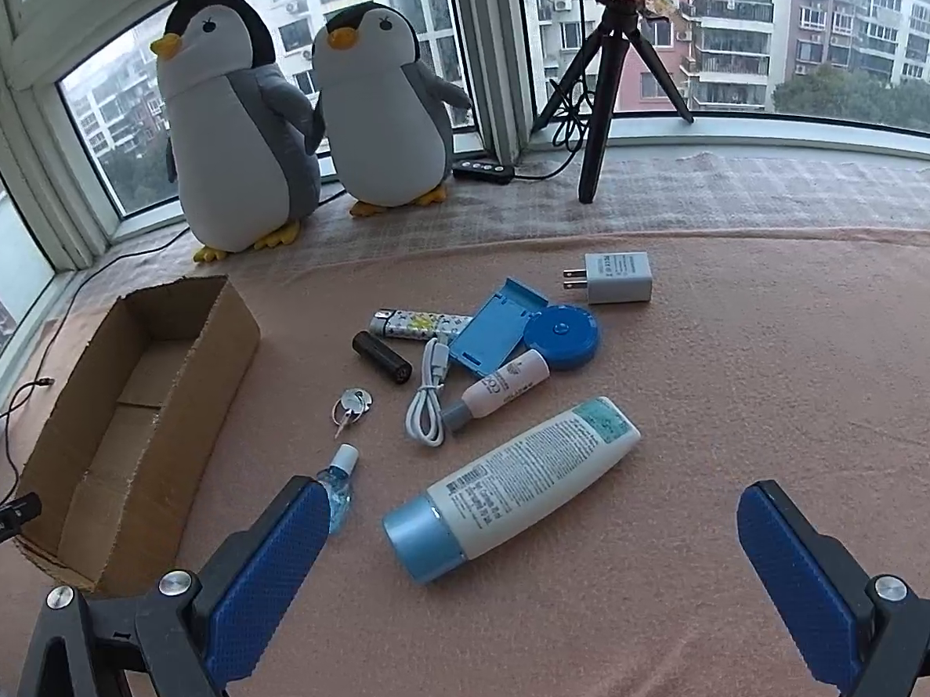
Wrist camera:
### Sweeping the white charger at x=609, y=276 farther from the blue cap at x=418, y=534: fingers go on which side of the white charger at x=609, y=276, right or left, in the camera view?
left

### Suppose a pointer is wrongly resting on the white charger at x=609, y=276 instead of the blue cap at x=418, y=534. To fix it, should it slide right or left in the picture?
left

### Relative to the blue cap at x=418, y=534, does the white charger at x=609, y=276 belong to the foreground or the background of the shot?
the background

